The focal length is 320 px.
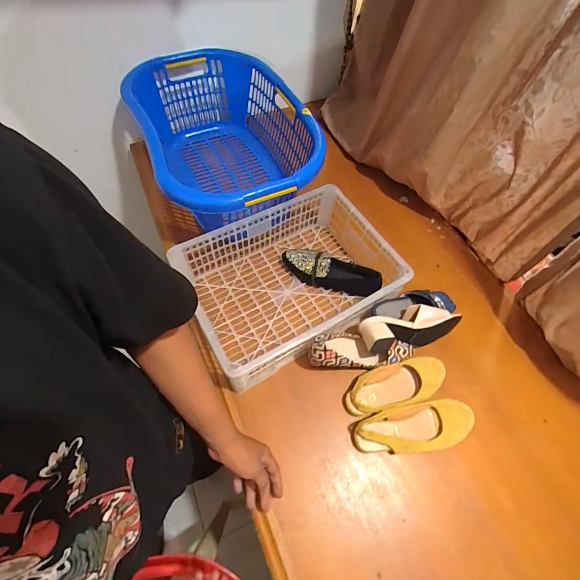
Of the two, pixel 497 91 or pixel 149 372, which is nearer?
pixel 149 372

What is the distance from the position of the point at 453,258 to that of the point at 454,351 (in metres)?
0.28

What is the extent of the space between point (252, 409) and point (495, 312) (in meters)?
0.64

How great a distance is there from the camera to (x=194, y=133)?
1059mm

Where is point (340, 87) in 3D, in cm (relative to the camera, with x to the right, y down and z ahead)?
(16.5, -66.8, 104.4)

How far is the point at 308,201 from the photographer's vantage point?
0.80 m

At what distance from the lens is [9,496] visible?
0.648 ft

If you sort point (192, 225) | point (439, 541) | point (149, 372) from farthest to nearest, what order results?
point (192, 225) > point (439, 541) > point (149, 372)

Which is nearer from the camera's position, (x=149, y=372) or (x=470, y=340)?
(x=149, y=372)

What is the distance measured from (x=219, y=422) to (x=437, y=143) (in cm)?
73.4

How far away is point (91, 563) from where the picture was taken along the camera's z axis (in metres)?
0.28

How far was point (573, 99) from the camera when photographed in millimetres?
523

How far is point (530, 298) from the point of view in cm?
81.3

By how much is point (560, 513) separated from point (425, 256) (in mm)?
579

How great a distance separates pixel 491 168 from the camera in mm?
717

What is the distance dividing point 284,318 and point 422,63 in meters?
0.63

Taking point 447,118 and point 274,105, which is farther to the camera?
point 274,105

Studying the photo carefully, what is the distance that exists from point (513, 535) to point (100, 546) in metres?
0.69

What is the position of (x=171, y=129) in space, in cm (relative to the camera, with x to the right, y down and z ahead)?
(-39.1, -53.0, 104.5)

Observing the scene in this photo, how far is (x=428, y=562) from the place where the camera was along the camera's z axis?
0.59 m

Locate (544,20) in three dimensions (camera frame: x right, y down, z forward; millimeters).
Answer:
(405, -431, 505)

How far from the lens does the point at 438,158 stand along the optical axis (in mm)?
747

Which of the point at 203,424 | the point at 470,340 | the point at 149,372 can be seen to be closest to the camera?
the point at 149,372
